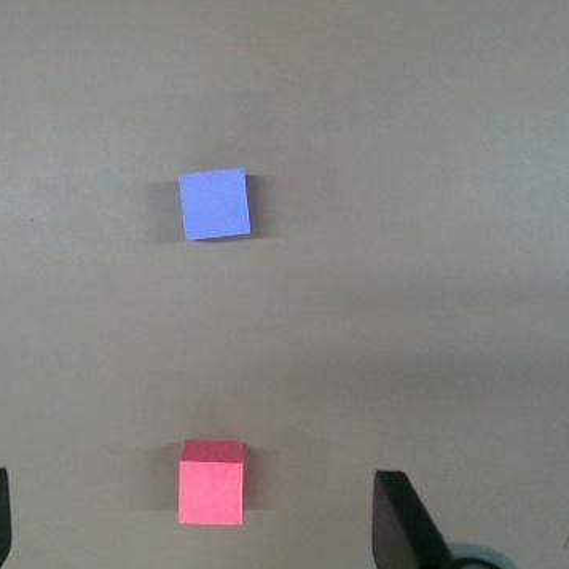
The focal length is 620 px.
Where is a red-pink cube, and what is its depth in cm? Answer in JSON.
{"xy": [212, 464], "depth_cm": 58.3}
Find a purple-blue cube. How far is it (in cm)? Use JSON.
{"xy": [215, 206], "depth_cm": 56.8}
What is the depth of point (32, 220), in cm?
62.6
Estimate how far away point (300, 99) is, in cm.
61.8
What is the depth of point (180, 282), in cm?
63.0
